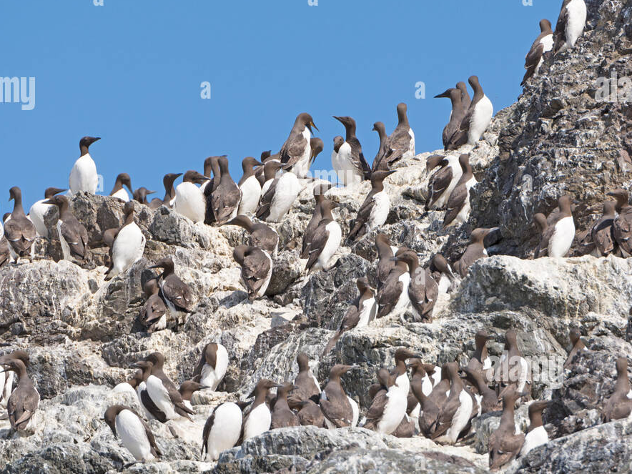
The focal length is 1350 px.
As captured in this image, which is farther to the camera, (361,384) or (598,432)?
(361,384)

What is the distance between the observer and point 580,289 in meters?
15.9

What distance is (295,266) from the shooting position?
2026cm

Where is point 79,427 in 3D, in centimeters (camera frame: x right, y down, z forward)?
(-289, 233, 1652)

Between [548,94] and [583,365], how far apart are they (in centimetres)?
784

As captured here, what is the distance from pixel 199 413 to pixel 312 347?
5.71 ft

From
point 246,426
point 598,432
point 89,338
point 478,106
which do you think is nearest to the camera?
point 598,432

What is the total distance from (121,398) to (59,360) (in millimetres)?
3146

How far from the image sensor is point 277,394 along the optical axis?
49.6 ft

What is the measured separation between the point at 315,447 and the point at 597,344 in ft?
11.9

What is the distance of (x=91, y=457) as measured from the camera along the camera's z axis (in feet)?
46.7

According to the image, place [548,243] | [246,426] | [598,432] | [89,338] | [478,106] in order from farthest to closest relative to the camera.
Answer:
[478,106], [89,338], [548,243], [246,426], [598,432]

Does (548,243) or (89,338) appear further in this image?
(89,338)

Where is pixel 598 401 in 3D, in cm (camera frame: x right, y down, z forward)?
(275, 160, 1315)

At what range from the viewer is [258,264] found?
1943cm

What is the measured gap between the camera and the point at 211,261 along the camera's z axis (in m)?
20.8

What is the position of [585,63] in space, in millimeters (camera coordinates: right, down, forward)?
(4165, -2681, 20735)

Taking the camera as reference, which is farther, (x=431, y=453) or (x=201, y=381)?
(x=201, y=381)

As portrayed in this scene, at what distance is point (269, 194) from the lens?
23.1 m

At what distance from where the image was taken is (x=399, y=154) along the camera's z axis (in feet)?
81.1

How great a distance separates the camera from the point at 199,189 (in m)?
22.7

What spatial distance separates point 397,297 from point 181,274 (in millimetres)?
4406

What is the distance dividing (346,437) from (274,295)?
7.91 m
